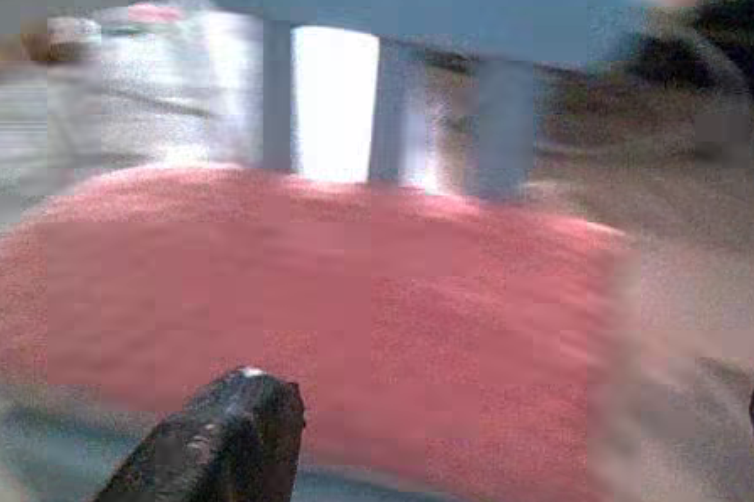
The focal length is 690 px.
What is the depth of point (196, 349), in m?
0.386
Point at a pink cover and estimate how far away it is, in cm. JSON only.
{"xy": [439, 327], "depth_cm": 41.8}
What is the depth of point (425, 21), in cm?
44.8
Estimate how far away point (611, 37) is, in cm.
43.7
